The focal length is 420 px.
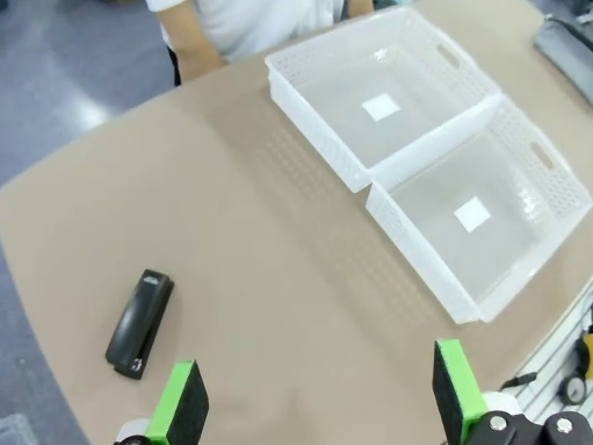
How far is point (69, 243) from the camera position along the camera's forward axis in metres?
0.477

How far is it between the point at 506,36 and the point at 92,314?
902 millimetres

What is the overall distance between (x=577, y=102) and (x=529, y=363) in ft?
1.713

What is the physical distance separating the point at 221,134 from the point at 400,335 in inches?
13.87

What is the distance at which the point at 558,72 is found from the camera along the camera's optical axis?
738 mm

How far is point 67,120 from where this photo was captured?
5.355 ft

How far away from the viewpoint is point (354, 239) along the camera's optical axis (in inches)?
20.58

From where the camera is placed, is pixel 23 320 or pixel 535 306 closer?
pixel 535 306

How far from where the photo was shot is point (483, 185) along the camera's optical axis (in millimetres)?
580

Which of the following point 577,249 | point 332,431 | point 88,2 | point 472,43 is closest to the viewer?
point 332,431

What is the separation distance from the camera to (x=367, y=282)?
1.647 feet

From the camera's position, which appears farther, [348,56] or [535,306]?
[348,56]

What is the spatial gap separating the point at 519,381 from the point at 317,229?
425 mm

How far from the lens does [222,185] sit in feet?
1.748

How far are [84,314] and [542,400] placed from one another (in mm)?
718

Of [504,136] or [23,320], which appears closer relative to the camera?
[504,136]

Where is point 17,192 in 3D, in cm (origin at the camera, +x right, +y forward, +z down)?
(-38.5, 49.5, -4.7)

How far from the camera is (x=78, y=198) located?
1.651ft

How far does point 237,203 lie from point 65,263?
0.757 feet

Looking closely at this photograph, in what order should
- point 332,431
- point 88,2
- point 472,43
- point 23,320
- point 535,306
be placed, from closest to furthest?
point 332,431
point 535,306
point 472,43
point 23,320
point 88,2

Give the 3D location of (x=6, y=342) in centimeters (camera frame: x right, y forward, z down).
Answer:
(-104.4, 122.0, 42.1)

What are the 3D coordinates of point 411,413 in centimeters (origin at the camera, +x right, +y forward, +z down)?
(13.6, 44.2, 21.9)

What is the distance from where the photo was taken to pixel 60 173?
515 mm
